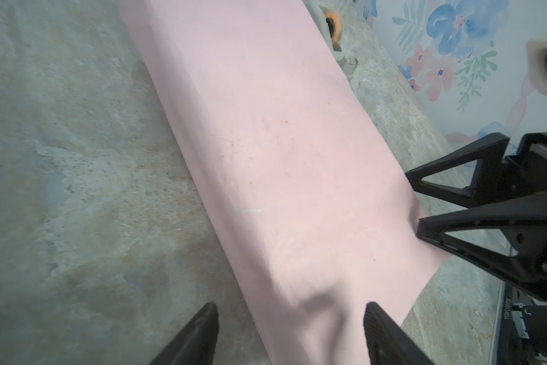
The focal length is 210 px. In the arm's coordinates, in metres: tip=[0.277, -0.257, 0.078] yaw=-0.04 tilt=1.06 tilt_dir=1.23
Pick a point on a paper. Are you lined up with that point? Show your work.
Paper: at (274, 162)
Spot straight below the gripper: (288, 314)
Offset right in the image ≈ -0.015 m
Offset up in the image ≈ 0.066 m
Image right, in the arm's axes = (cos(yaw), sin(yaw)) = (cos(-0.04), sin(-0.04)) = (0.999, -0.040)
Image up, in the arm's axes = (-sin(yaw), cos(yaw)) = (0.040, 0.999)
Move = offset right × image right + offset up × image up = -0.015 × (0.999, -0.040) + 0.066 × (0.040, 0.999) = (-0.012, 0.067) m
Target = tip + move = (0.277, -0.257) + (-0.012, 0.067) = (0.265, -0.190) m
Distance to move = √((-0.012)² + 0.067²) = 0.068 m
Lined up (within 0.02 m)? 0.068 ≥ 0.02, so no
